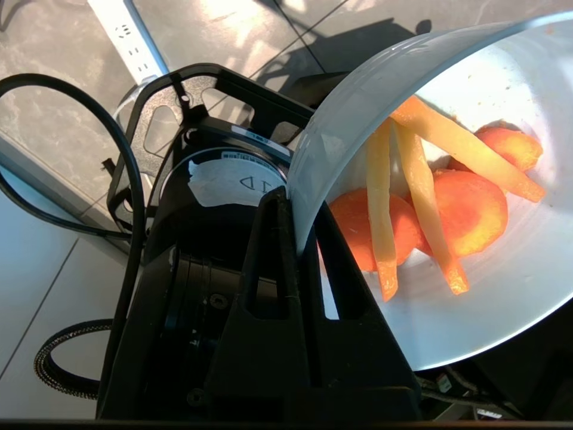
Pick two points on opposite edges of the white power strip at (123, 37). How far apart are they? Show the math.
True span ≈ 6.3 cm
Edges: (113, 44), (144, 26)
Span in pixels = √((144 − 113)² + (44 − 26)²) = 36 px
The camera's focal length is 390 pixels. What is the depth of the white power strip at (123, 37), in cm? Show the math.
Distance from the camera = focal length × true span / span in pixels = 390 × 6.3 / 36 = 68.2 cm
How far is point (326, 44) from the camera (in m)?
0.686
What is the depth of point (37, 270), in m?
0.778
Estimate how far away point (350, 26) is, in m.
0.665
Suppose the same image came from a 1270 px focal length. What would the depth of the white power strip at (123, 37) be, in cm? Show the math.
Distance from the camera = focal length × true span / span in pixels = 1270 × 6.3 / 36 = 222.2 cm
